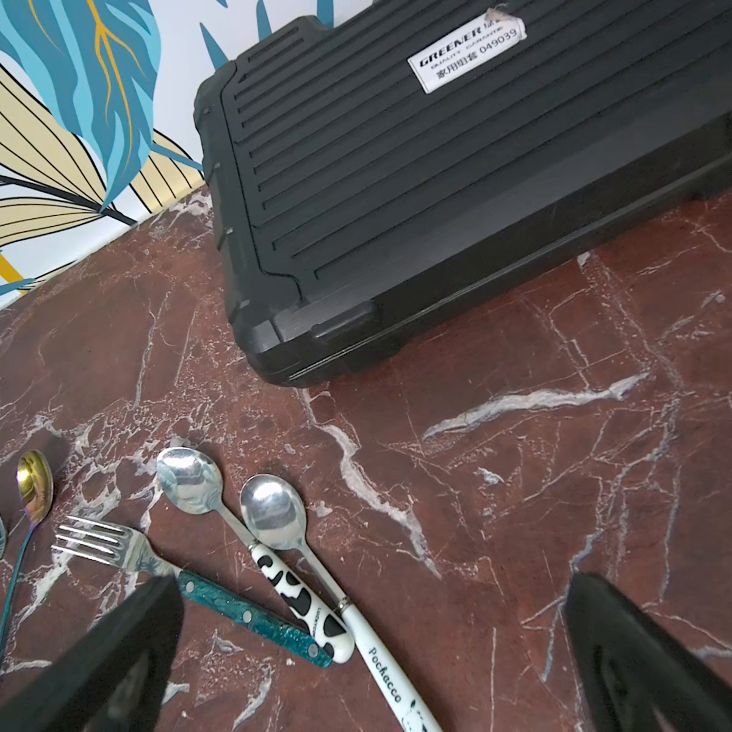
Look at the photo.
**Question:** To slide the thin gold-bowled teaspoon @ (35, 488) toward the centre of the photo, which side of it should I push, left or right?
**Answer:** left

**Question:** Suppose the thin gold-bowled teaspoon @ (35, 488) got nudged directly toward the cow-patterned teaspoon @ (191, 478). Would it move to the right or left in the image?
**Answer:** right

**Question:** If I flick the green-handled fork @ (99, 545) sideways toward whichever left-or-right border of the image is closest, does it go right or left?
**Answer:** left

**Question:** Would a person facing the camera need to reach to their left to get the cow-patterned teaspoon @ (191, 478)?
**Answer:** no

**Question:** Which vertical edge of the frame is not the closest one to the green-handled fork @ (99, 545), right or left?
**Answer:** right

